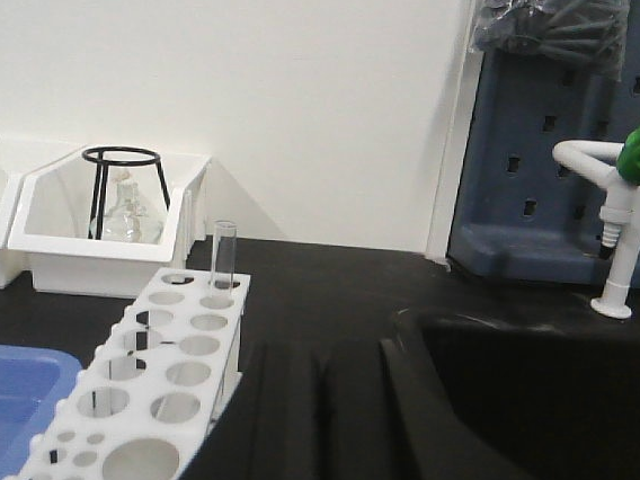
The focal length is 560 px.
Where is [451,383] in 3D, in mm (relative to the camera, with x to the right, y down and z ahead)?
(146, 160, 623)

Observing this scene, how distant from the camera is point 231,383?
398mm

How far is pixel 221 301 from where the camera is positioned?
38.1cm

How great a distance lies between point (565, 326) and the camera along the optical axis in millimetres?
627

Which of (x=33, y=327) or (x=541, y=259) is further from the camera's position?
(x=541, y=259)

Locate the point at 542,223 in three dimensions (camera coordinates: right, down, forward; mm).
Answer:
(306, -22, 770)

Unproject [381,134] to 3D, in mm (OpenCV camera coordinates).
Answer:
(83, -142, 751)

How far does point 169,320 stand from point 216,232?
0.064m

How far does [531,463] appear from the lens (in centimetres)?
65.4

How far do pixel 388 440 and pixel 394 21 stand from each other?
0.697 m

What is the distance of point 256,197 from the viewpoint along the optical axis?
2.536 feet

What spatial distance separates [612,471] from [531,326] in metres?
0.214

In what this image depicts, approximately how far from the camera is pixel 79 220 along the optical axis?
2.234 feet

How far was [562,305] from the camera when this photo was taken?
26.37 inches

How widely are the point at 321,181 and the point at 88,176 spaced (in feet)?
0.984

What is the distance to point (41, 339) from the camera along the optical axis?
49.2 cm

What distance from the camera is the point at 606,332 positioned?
62.5 centimetres

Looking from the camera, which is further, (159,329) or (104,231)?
(104,231)

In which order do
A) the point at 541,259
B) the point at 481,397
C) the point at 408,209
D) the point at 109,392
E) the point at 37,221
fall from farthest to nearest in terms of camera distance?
the point at 408,209 → the point at 541,259 → the point at 481,397 → the point at 37,221 → the point at 109,392

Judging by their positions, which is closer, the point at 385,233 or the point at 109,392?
the point at 109,392

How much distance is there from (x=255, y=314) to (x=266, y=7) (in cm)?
38.5

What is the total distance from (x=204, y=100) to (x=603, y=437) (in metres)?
0.635

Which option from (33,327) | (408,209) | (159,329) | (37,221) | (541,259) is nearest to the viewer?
(159,329)
